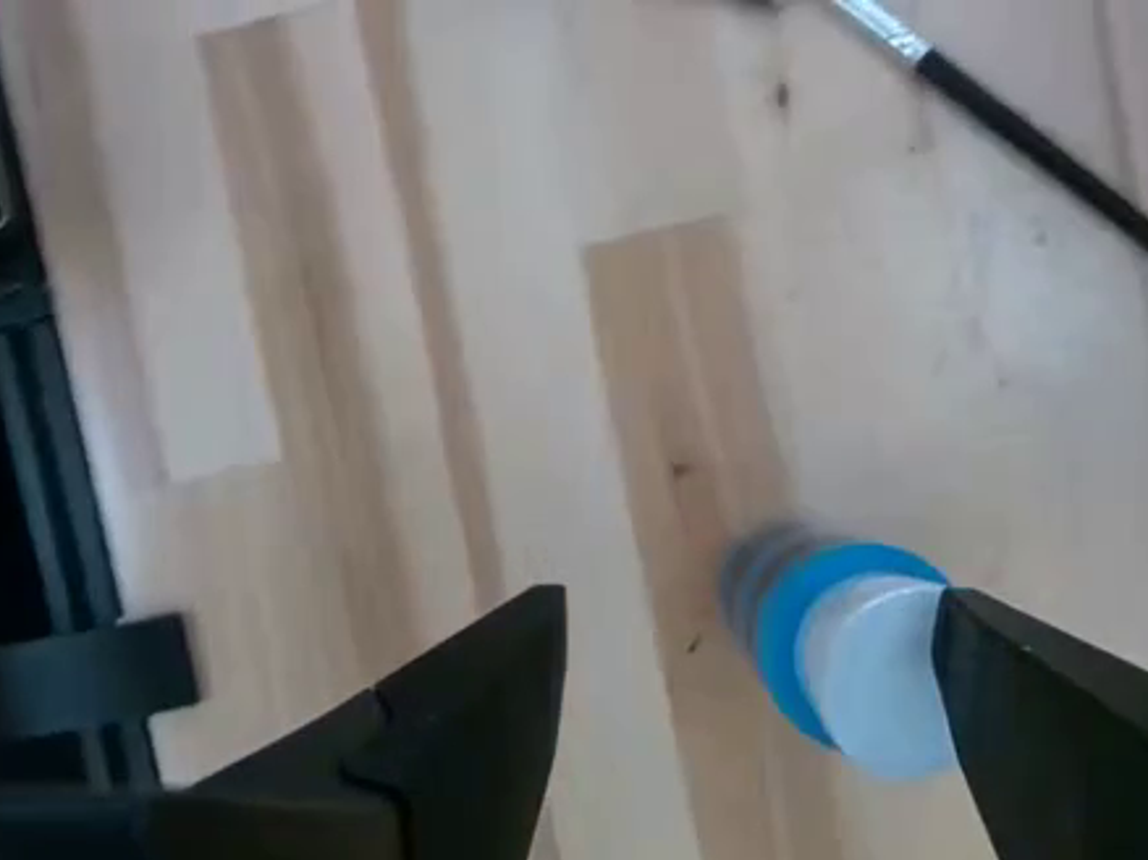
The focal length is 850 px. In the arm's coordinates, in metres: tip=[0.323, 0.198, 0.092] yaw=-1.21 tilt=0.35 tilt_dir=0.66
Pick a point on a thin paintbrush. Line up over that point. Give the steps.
Thin paintbrush: at (931, 66)
Going straight down, the gripper lands at: (760, 538)
Error right in the picture ≈ 0.039 m
Error up in the picture ≈ 0.112 m
Picture right, in the arm's axes = (cos(yaw), sin(yaw)) = (cos(-1.21), sin(-1.21)) = (0.353, -0.936)
Picture up, in the arm's axes = (-sin(yaw), cos(yaw)) = (0.936, 0.353)
Move = error right × picture right + error up × picture up = 0.039 × (0.353, -0.936) + 0.112 × (0.936, 0.353) = (0.119, 0.003) m
New position = tip + move = (0.323, 0.198) + (0.119, 0.003) = (0.442, 0.201) m
Length of the move = √(0.119² + 0.003²) = 0.119 m
Lined up to begin with (within 0.02 m)? 0.119 ≥ 0.02, so no
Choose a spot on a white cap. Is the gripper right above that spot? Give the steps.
White cap: at (868, 627)
Going straight down, the gripper lands at: (760, 538)
Error right in the picture ≈ 0.015 m
Error up in the picture ≈ -0.002 m
Picture right, in the arm's axes = (cos(yaw), sin(yaw)) = (cos(-1.21), sin(-1.21)) = (0.353, -0.936)
Picture up, in the arm's axes = (-sin(yaw), cos(yaw)) = (0.936, 0.353)
Move = error right × picture right + error up × picture up = 0.015 × (0.353, -0.936) + (-0.002) × (0.936, 0.353) = (0.003, -0.015) m
New position = tip + move = (0.323, 0.198) + (0.003, -0.015) = (0.326, 0.183) m
Length of the move = √(0.003² + (-0.015)²) = 0.015 m
Lined up (within 0.02 m)? 0.015 < 0.02, so yes
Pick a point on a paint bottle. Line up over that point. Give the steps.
Paint bottle: at (826, 599)
Going straight down, the gripper lands at: (760, 538)
Error right in the picture ≈ 0.010 m
Error up in the picture ≈ -0.002 m
Picture right, in the arm's axes = (cos(yaw), sin(yaw)) = (cos(-1.21), sin(-1.21)) = (0.353, -0.936)
Picture up, in the arm's axes = (-sin(yaw), cos(yaw)) = (0.936, 0.353)
Move = error right × picture right + error up × picture up = 0.010 × (0.353, -0.936) + (-0.002) × (0.936, 0.353) = (0.002, -0.010) m
New position = tip + move = (0.323, 0.198) + (0.002, -0.010) = (0.325, 0.188) m
Length of the move = √(0.002² + (-0.010)²) = 0.010 m
Lined up to begin with (within 0.02 m)? 0.010 < 0.02, so yes
